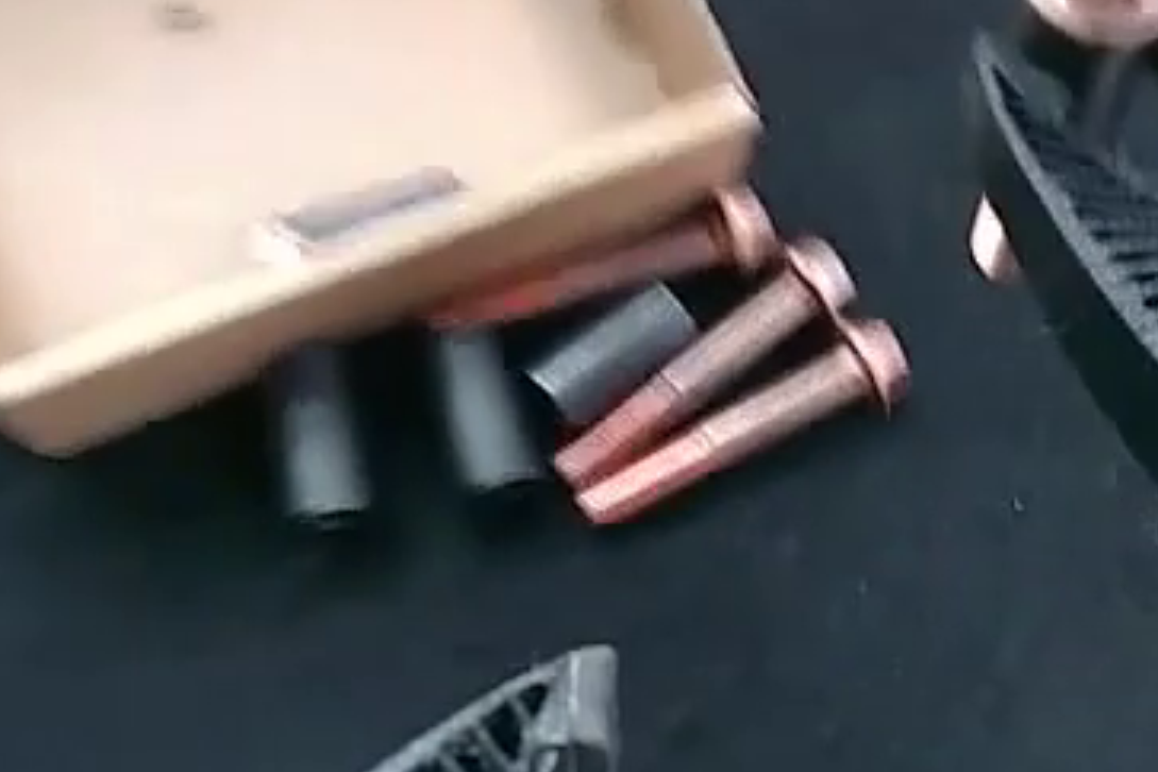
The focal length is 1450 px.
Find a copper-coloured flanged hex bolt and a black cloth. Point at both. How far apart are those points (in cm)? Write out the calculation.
Copper-coloured flanged hex bolt: pixel (811, 285), depth: about 32.5 cm
Black cloth: pixel (961, 748), depth: about 30.9 cm
Offset across the image: about 10.5 cm
Depth offset = 32.5 - 30.9 = 1.6 cm
Distance = sqrt(offset across the image^2 + depth offset^2) = sqrt(10.5^2 + 1.6^2) = 10.6 cm
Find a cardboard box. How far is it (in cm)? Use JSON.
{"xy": [116, 11], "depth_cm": 31.9}
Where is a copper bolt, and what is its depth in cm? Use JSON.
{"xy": [728, 234], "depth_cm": 31.9}
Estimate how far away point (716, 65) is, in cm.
30.2
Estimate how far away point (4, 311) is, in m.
0.30
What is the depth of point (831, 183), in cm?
33.8
